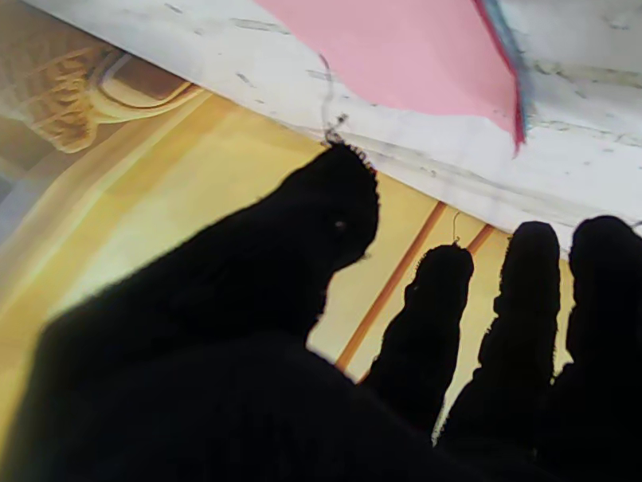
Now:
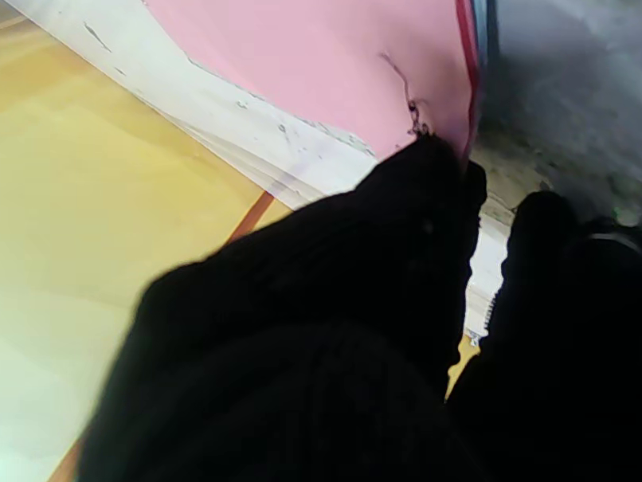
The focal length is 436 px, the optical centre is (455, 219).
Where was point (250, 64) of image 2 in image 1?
[347, 66]
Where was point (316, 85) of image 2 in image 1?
[386, 67]
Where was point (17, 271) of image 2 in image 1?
hidden
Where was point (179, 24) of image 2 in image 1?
[303, 53]
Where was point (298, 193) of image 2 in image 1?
[391, 157]
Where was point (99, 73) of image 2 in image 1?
[244, 108]
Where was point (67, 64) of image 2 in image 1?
[222, 106]
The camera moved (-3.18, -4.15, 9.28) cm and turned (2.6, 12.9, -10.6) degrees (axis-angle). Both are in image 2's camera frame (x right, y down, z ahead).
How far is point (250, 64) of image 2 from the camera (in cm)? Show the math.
In image 1: (347, 66)
Lens distortion: small
Corrected for the turn = (347, 66) rotated by (-2.6, -12.9, 10.6) degrees = (270, 49)
Disparity in x = 270 - 250 = 20 px
Pixels from centre = 270 - 455 = -185 px
Depth = (focal length · move right - pixels from centre · move ahead) / disparity = (436 · (-3.18) - (-185) · 9.28) / 20 = (-1386.48 - (-1716.8)) / 20 = 330.32 / 20 = 16.5 cm
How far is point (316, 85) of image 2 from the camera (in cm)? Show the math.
In image 1: (386, 67)
Lens distortion: small
Corrected for the turn = (386, 67) rotated by (-2.6, -12.9, 10.6) degrees = (312, 61)
Disparity in y = 61 - 85 = -24 px
Pixels from centre = 61 - 219 = -158 px
Depth = (focal length · move down - pixels from centre · move ahead) / disparity = (436 · (-4.15) - (-158) · 9.28) / (-24) = (-1809.4 - (-1466.24)) / (-24) = -343.16 / (-24) = 14.3 cm
